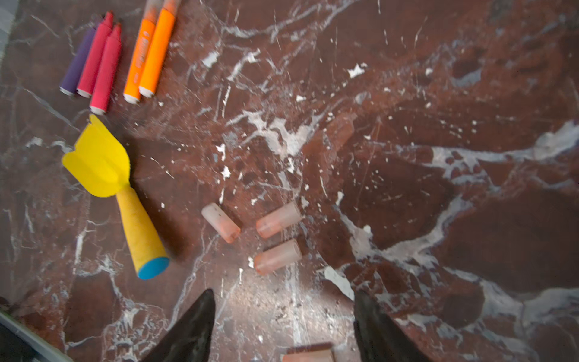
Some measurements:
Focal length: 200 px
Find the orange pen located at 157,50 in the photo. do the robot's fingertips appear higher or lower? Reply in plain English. In the photo, the robot's fingertips appear lower than the orange pen located at 157,50.
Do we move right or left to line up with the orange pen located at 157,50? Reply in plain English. Horizontally, the orange pen located at 157,50 is offset from the gripper to the left.
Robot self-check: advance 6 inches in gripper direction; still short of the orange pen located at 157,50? yes
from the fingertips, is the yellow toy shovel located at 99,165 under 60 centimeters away yes
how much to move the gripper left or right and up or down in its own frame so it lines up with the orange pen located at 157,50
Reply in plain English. To center the orange pen located at 157,50 on the tool axis, the gripper moves 5.7 inches left and 4.3 inches up.
